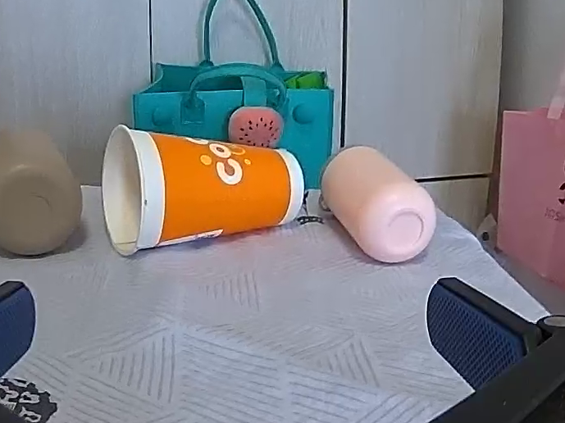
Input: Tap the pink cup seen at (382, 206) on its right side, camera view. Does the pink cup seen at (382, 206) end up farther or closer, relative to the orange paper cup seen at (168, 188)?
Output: closer
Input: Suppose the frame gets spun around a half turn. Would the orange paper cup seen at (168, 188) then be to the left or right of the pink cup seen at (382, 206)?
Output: right
